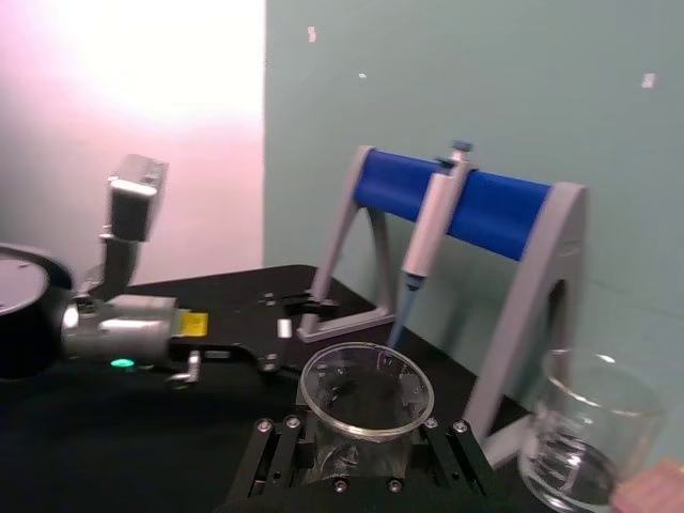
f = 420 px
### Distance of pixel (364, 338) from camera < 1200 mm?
Yes

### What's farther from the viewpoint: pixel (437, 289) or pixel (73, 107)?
Pixel (73, 107)

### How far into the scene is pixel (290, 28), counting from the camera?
881 mm

